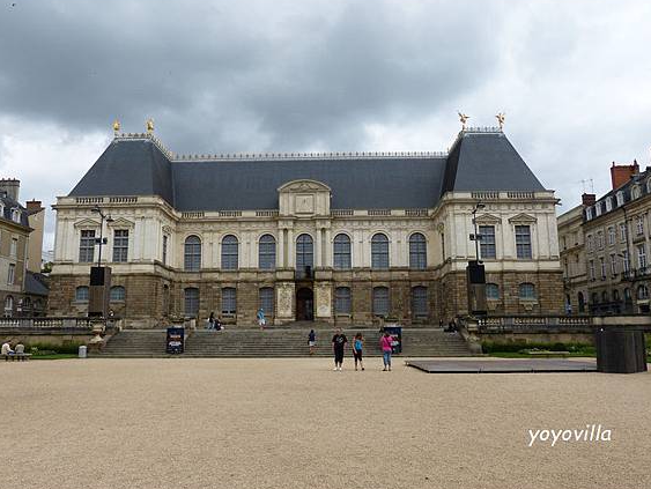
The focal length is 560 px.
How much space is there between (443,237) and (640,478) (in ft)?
126

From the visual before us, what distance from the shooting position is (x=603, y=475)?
19.5 ft

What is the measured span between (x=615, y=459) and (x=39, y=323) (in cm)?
3142

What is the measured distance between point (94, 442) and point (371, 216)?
129ft

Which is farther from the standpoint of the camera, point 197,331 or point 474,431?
point 197,331

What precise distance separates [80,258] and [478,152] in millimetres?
32687

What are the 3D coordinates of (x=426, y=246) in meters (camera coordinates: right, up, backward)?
(8.29, -0.19, -45.84)

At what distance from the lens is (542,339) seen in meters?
29.7

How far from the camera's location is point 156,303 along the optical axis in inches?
1625

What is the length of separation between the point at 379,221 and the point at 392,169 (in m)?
6.29

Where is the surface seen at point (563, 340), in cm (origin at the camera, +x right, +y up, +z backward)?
(1271, -512, -2970)

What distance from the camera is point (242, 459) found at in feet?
21.9

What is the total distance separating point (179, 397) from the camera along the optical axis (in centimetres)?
1218

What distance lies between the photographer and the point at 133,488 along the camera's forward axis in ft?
18.3

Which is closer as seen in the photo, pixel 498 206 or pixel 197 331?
pixel 197 331

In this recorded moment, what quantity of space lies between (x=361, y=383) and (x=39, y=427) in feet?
27.1

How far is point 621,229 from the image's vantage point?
157 feet

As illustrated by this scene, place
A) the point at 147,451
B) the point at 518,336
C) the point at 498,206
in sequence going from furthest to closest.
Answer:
1. the point at 498,206
2. the point at 518,336
3. the point at 147,451

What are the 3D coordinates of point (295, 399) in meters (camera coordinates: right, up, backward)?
(-0.64, -3.28, -11.75)

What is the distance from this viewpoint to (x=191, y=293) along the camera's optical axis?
45.4 metres

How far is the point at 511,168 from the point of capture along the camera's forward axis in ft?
147

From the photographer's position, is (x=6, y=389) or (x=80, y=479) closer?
(x=80, y=479)

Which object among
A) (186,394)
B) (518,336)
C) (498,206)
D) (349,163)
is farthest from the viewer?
(349,163)
